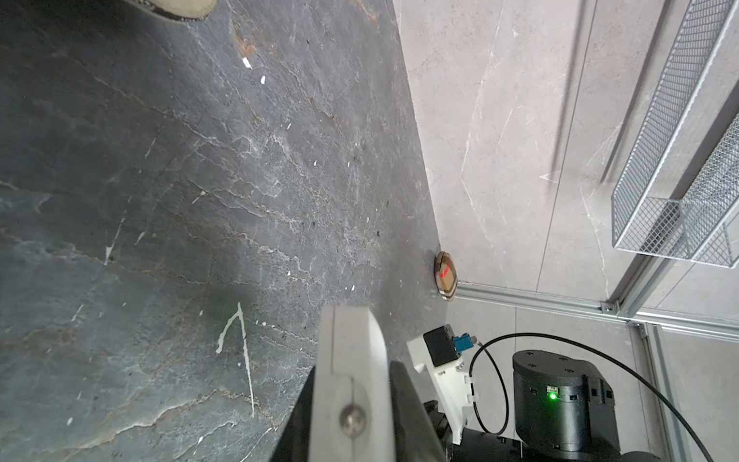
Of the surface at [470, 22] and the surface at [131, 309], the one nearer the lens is the surface at [131, 309].
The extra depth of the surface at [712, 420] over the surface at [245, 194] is 54.7 centimeters.
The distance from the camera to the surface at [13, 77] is 9.0 centimeters.
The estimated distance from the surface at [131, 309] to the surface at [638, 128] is 60.9 centimeters.
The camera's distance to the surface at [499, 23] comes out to 39.9 centimeters.
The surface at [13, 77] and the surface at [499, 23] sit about 46.0 centimeters from each other.
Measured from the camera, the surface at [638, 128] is 46.5 centimeters away.
